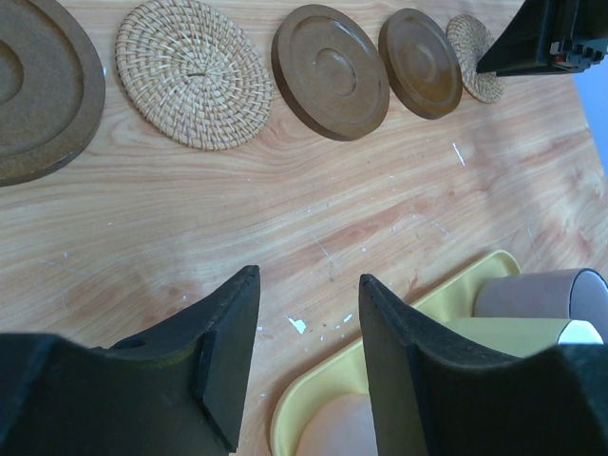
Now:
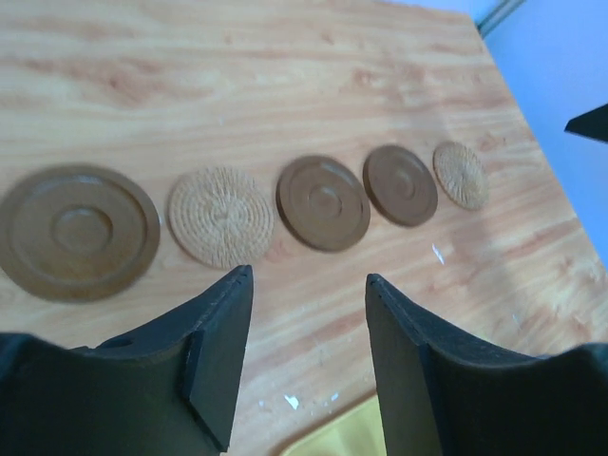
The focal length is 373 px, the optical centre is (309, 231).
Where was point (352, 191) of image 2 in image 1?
[369, 63]
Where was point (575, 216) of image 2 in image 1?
[587, 126]
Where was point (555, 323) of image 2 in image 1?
[564, 238]
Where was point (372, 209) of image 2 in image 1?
[391, 91]
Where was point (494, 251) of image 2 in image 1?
[513, 156]
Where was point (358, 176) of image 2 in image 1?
[375, 44]
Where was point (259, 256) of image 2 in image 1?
[252, 136]
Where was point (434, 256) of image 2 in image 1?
[455, 156]
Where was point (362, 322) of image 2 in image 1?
[378, 229]
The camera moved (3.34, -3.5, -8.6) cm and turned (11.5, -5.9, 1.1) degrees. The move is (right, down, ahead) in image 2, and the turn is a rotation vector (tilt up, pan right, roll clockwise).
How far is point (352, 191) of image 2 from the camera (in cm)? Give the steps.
In image 1: (369, 63)
Lens distortion: small
Without the rotation = (369, 63) rotated by (-11.5, 5.9, -1.1) degrees = (402, 143)
Shift in x = 402 - 352 = 50 px
Pixels from centre = 402 - 309 = 93 px
Depth = (focal length * move right - pixels from centre * move ahead) / shift = (373 * 3.34 - 93 * (-8.6)) / 50 = (1245.82 - (-799.8)) / 50 = 2045.62 / 50 = 40.9 cm
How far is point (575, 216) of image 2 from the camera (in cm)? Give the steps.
In image 1: (587, 126)
Lens distortion: small
Without the rotation = (587, 126) rotated by (-11.5, 5.9, -1.1) degrees = (638, 192)
Shift in x = 638 - 575 = 63 px
Pixels from centre = 638 - 309 = 329 px
Depth = (focal length * move right - pixels from centre * move ahead) / shift = (373 * 3.34 - 329 * (-8.6)) / 63 = (1245.82 - (-2829.4)) / 63 = 4075.22 / 63 = 64.7 cm
